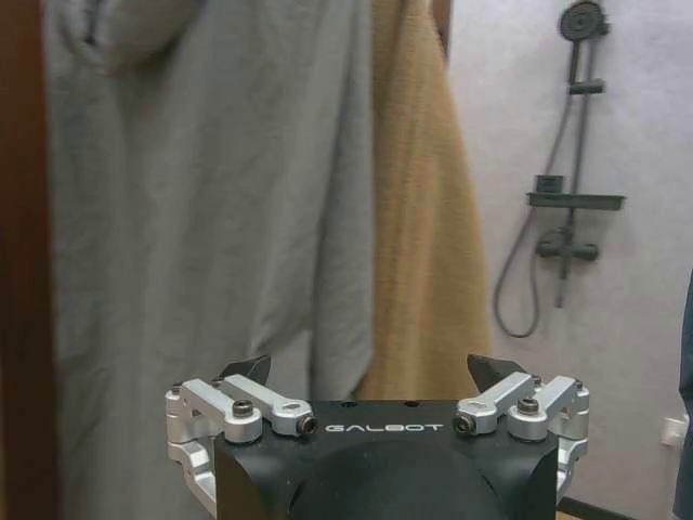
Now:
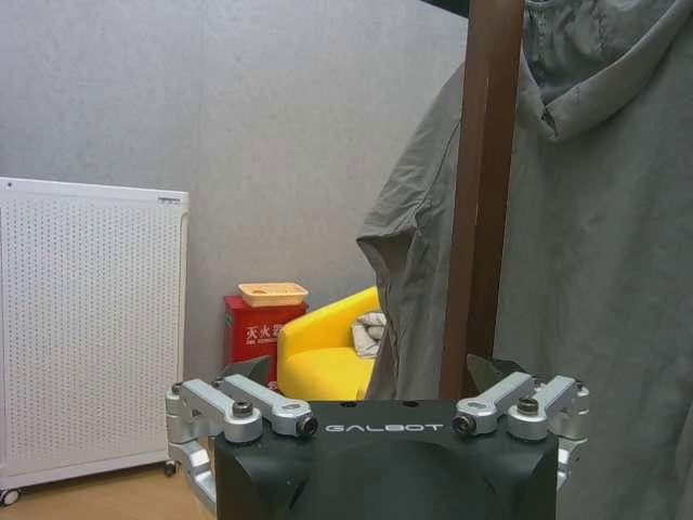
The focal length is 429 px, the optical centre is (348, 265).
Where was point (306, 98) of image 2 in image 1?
hidden
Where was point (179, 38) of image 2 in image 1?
out of view
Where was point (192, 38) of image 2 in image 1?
out of view
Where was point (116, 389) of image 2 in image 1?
out of view
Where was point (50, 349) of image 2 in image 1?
out of view
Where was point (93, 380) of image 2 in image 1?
out of view
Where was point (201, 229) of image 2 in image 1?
out of view
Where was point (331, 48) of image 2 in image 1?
hidden
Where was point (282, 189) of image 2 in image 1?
hidden
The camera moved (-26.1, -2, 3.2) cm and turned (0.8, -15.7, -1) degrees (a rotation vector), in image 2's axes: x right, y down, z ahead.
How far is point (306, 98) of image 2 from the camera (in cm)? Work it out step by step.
Match in image 1: hidden, so can't triangulate
Estimated depth ≈ 192.1 cm
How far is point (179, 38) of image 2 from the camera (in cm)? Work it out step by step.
Match in image 1: out of view, so can't triangulate
Estimated depth ≈ 163.3 cm
